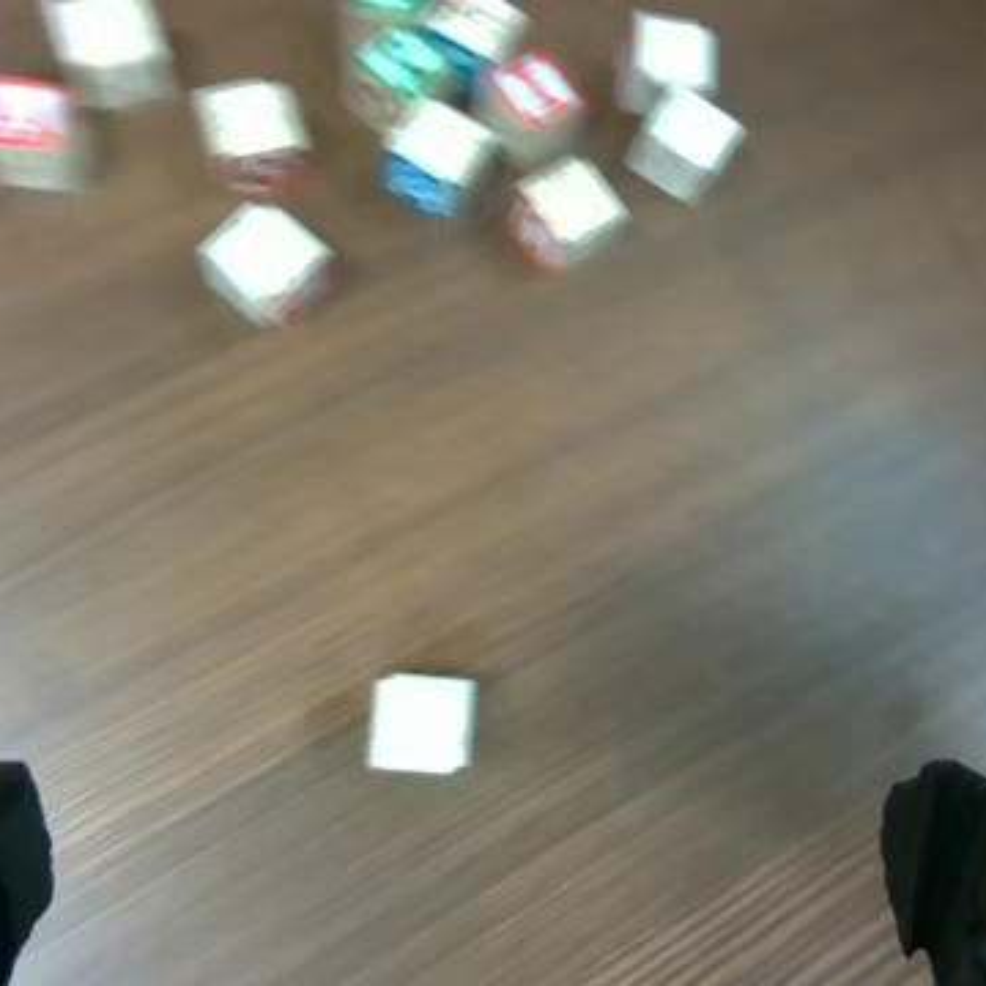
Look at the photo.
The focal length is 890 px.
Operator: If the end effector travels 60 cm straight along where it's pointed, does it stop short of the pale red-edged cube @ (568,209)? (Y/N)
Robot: N.
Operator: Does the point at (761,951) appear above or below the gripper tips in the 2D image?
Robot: Below.
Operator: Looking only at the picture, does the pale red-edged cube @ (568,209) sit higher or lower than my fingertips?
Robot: Higher.
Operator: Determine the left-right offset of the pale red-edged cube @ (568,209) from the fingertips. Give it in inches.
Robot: 1.4 in to the right.
